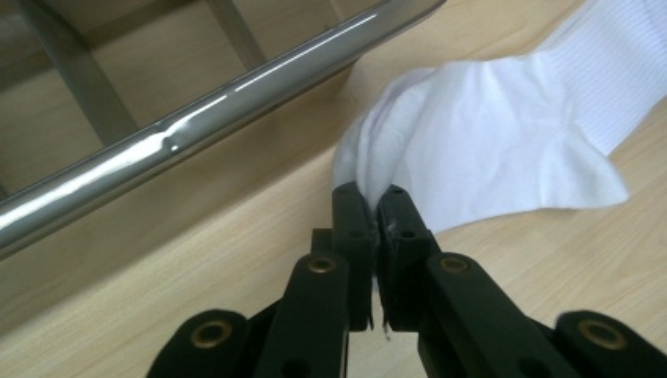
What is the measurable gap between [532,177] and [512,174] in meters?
0.013

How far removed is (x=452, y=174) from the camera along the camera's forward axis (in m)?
0.185

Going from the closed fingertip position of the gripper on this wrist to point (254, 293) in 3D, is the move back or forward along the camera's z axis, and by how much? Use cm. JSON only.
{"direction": "forward", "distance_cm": 5.3}

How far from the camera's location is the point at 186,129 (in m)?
0.085

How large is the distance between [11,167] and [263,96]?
0.132 meters

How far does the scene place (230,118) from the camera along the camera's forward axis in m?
0.088

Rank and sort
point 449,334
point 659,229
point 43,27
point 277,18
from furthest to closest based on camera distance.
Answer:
point 659,229 > point 277,18 > point 43,27 > point 449,334

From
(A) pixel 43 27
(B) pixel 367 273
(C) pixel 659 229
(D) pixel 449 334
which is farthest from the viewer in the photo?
(C) pixel 659 229

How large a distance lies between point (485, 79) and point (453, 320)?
0.533 feet

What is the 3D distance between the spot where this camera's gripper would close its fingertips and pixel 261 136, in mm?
77

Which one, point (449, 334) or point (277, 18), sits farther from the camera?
point (277, 18)

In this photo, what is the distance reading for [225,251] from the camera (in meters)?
0.163

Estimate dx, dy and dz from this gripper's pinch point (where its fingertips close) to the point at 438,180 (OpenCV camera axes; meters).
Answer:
(0.046, -0.012, 0.070)

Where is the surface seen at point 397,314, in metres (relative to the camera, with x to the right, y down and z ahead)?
(0.015, 0.030, 0.081)

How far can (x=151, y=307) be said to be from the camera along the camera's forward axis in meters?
0.157

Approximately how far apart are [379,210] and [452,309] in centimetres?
4.3

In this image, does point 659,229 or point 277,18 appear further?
point 659,229

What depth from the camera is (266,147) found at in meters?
0.167

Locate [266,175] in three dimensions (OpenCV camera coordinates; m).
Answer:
(-0.033, -0.007, 0.167)

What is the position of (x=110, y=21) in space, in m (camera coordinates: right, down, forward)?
(-0.100, -0.076, 0.152)

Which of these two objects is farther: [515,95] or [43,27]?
[515,95]

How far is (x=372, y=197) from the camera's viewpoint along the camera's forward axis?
0.115 metres

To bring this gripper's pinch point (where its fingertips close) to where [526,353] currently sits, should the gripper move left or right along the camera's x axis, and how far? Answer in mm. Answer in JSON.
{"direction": "right", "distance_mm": 19}

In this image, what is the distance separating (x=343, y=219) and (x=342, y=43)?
48 millimetres

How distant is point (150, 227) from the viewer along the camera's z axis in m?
0.156

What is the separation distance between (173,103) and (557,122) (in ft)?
0.675

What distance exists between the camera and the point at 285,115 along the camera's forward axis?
0.169m
